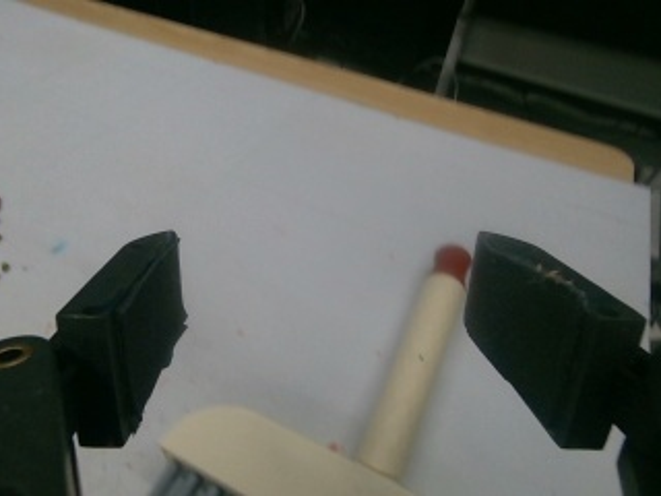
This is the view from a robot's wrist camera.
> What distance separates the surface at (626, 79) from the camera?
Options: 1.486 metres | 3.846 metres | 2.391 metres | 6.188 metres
1.486 metres
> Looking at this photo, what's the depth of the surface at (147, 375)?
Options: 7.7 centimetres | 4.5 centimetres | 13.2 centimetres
7.7 centimetres
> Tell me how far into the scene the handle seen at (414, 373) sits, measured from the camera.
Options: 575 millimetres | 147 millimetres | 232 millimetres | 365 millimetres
232 millimetres
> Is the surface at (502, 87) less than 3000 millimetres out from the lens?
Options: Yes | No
Yes
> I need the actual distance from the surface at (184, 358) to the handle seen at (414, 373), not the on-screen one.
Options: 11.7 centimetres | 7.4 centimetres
11.7 centimetres
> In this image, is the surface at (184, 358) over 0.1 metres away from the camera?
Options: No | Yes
Yes
